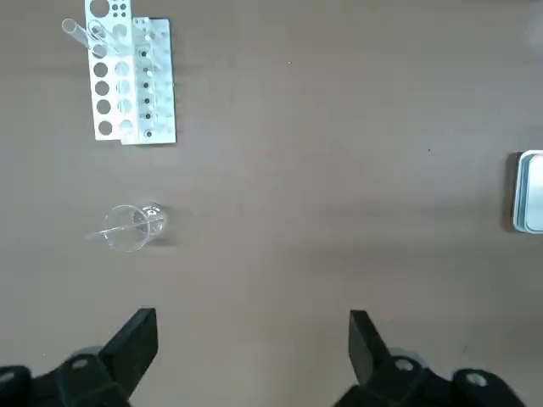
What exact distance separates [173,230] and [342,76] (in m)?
0.424

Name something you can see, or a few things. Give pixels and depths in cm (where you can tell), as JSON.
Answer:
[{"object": "white test tube rack", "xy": [132, 77], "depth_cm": 50.9}, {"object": "larger glass beaker", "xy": [132, 228]}]

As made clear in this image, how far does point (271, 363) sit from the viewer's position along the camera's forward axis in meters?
0.652

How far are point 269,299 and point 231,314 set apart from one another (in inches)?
3.17

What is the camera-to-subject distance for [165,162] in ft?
2.024

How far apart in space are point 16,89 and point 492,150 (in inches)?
35.10

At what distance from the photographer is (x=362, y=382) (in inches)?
4.57

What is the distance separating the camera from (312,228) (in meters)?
0.624

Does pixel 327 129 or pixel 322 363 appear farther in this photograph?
pixel 322 363

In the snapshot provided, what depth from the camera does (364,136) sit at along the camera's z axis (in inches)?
23.86

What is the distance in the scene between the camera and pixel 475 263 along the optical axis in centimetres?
62.5

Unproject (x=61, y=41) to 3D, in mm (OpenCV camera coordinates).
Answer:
(-388, -307, 598)

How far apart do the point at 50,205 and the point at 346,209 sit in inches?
22.33

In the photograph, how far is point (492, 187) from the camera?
0.611 metres

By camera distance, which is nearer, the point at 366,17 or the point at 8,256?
the point at 366,17

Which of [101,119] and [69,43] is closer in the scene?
[101,119]

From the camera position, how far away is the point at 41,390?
0.307 ft

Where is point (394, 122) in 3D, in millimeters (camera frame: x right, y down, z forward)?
(222, -158, 602)
